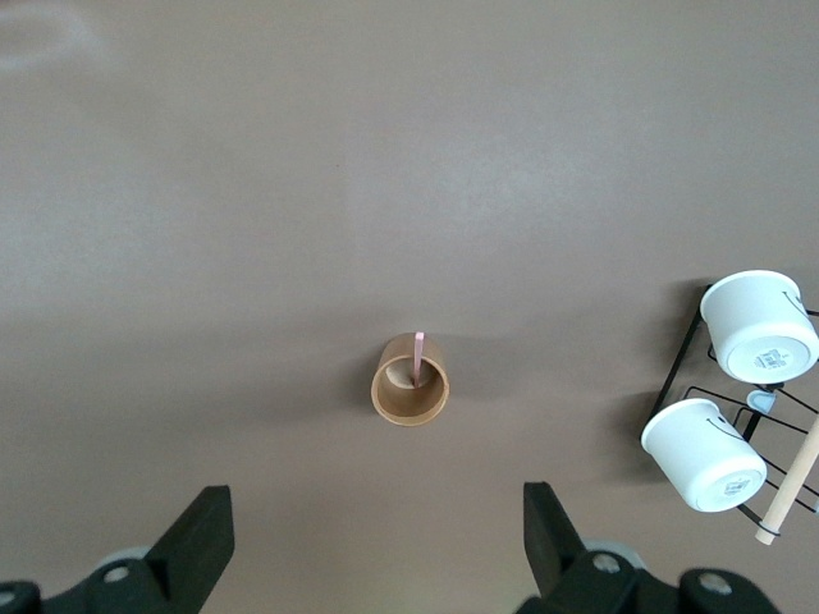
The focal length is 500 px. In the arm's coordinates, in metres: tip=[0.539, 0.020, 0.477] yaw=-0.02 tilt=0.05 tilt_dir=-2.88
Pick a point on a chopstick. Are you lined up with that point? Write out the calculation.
Chopstick: pixel (419, 354)
Spot straight below the gripper: (419, 306)
Offset right in the picture ≈ 0.002 m
Offset up in the picture ≈ -0.036 m
Picture right, in the arm's axes = (cos(yaw), sin(yaw)) = (cos(-0.02), sin(-0.02)) = (1.000, -0.020)
Picture up, in the arm's axes = (-sin(yaw), cos(yaw)) = (0.020, 1.000)
Move = offset right × picture right + offset up × picture up = 0.002 × (1.000, -0.020) + (-0.036) × (0.020, 1.000) = (0.001, -0.036) m
New position = tip + move = (0.539, 0.020) + (0.001, -0.036) = (0.540, -0.016) m
Distance to move = √(0.001² + (-0.036)²) = 0.036 m
Lined up (within 0.02 m)? 0.036 ≥ 0.02, so no
